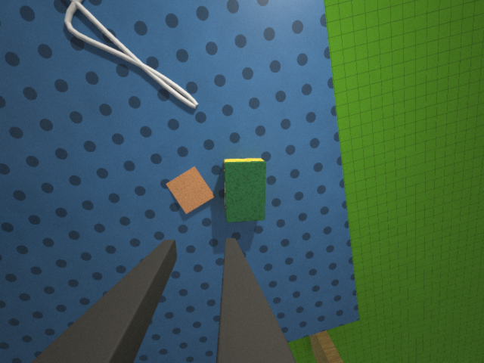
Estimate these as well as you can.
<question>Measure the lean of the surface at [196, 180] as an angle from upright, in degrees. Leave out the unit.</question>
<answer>82</answer>
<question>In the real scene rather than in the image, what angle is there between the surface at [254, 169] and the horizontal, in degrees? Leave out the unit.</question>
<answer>0</answer>
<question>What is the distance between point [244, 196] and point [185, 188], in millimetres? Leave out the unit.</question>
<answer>93</answer>
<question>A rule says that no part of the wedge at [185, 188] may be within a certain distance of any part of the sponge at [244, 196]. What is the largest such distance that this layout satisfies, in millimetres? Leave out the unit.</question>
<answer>17</answer>
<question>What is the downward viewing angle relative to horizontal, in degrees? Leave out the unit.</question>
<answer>74</answer>
